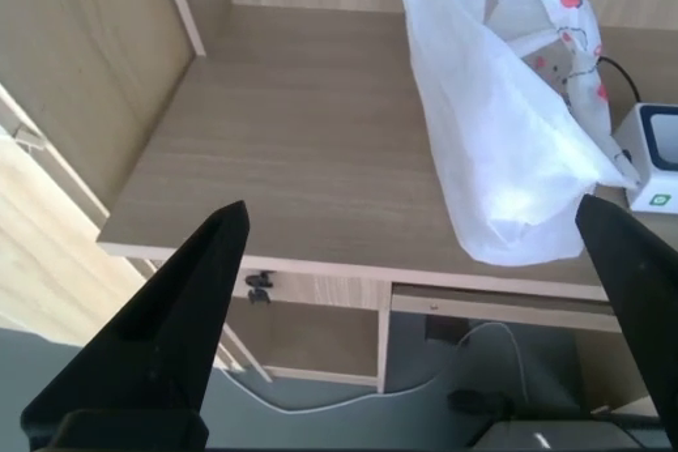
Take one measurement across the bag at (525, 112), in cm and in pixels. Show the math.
Real size ~ 19.3 cm
Endpoints: (429, 137), (605, 93)
Size in the image = sqrt((605 - 429)**2 + (137 - 93)**2) = 181 px
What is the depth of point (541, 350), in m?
1.117
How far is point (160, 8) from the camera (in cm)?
55.2
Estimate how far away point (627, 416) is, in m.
1.020
